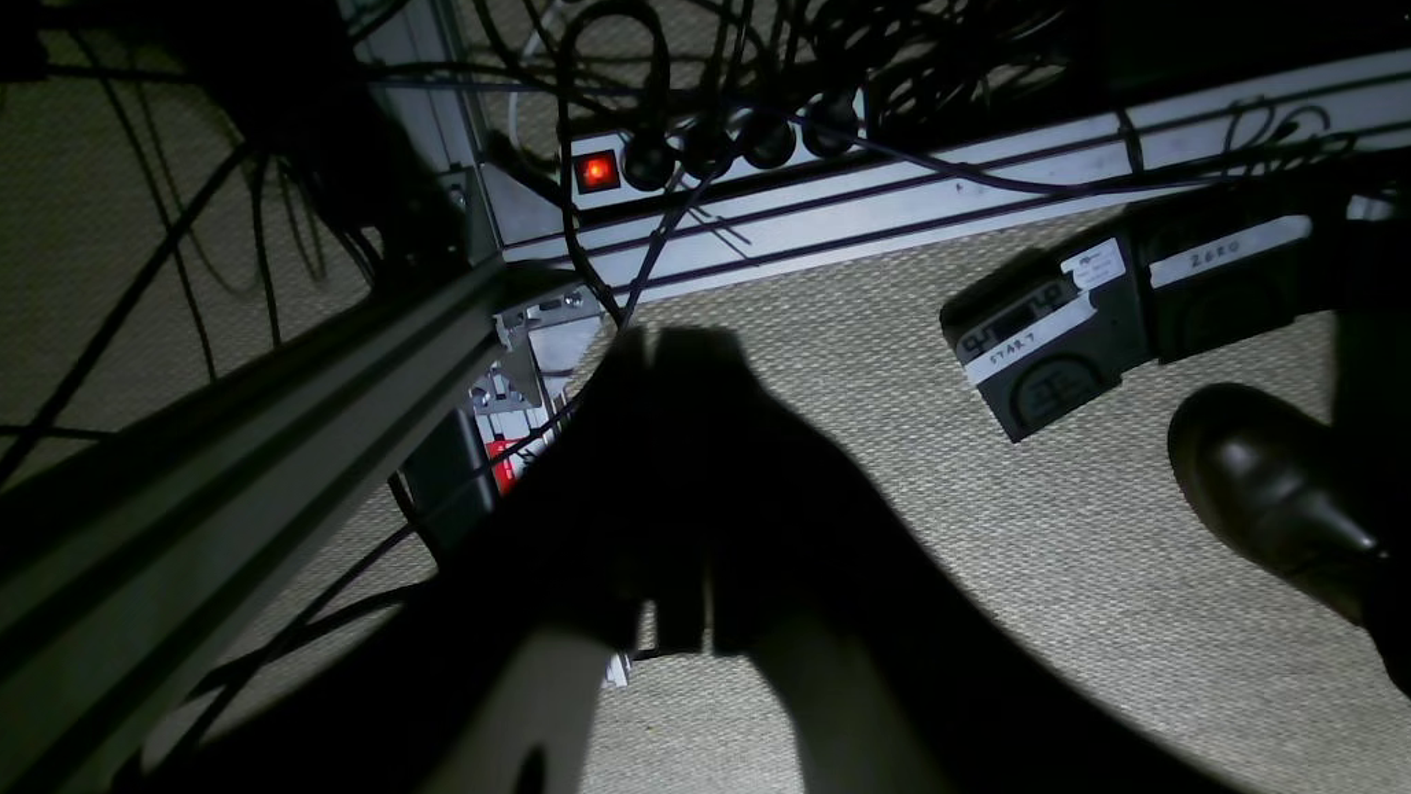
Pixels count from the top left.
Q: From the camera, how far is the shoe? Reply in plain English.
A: Close to 0.616m.
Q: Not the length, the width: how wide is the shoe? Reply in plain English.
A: Approximately 0.129m.
